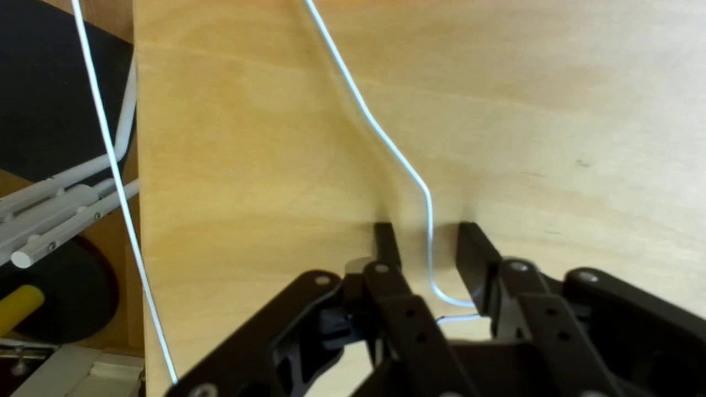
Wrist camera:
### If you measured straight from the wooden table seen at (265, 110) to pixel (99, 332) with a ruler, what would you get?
Approximately 123.9cm

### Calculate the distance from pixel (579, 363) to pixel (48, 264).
Approximately 121.8cm

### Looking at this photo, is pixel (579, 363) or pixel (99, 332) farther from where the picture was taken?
Pixel (99, 332)

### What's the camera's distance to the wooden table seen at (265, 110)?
Approximately 15.1cm

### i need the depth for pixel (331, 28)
Approximately 14.2cm

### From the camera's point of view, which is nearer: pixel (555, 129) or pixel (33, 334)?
Pixel (555, 129)

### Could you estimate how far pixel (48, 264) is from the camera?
Approximately 99.0cm

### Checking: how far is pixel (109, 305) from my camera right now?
Approximately 103.8cm

